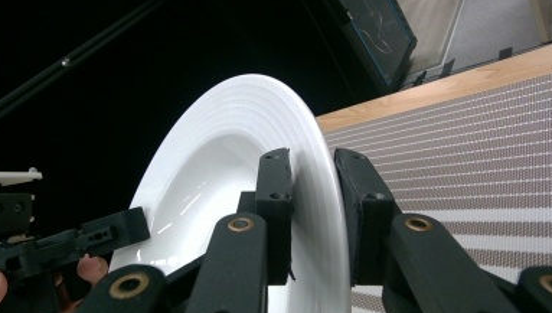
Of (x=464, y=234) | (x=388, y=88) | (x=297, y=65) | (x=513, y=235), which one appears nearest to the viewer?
(x=513, y=235)

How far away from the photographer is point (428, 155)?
11.94 inches

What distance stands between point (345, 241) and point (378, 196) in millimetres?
14

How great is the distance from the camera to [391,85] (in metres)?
1.59

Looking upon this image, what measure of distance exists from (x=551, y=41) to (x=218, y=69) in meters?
1.33

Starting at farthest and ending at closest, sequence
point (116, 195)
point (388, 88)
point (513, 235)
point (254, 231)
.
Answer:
point (388, 88)
point (116, 195)
point (513, 235)
point (254, 231)

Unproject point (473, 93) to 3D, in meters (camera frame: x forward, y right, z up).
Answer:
(0.325, 0.211, 0.068)

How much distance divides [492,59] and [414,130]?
132.8cm

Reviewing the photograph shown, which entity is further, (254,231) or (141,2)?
(141,2)

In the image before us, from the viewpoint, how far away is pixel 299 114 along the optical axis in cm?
10.2

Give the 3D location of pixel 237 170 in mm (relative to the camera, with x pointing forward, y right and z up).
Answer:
(184, -23, -8)

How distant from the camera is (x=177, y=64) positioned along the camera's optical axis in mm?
1309

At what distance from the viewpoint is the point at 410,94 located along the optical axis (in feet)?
1.32

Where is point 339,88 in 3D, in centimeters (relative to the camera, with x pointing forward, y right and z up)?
(149.3, 30.5, 32.5)

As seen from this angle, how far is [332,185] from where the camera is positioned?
0.08 metres

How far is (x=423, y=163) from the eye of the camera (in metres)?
0.30

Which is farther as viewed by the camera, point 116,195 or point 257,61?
point 257,61

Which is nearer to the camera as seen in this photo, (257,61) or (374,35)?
(257,61)

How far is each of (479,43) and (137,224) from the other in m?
1.77

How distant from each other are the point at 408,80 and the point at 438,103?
4.791 ft

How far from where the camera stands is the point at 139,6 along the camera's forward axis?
3.980ft

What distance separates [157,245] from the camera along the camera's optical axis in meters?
0.21

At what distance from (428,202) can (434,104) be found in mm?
143
